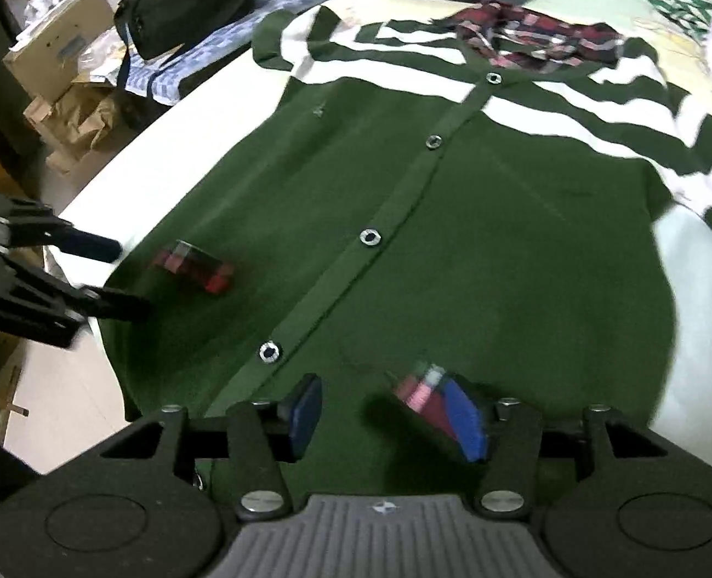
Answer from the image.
Find the distance between the green cardigan @ x=442, y=212 and the surface at x=470, y=190. 2.4 centimeters
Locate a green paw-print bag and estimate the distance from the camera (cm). I don't see a green paw-print bag.
